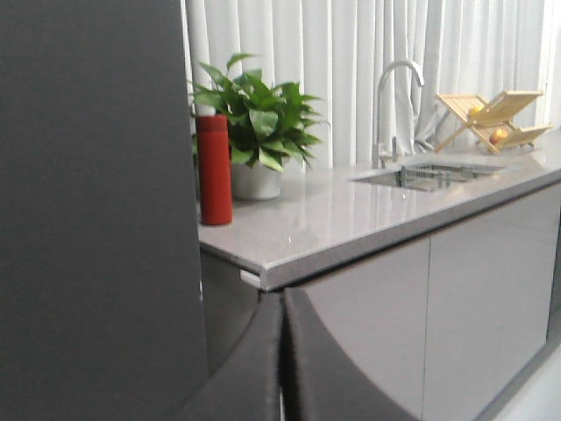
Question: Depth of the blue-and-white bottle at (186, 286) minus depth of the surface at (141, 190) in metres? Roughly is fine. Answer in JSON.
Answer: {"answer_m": null}

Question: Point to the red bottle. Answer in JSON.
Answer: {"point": [215, 167]}

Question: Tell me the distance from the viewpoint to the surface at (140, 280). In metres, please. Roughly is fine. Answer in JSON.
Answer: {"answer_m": 0.53}

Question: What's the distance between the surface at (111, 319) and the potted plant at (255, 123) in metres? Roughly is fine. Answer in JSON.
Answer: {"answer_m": 0.64}

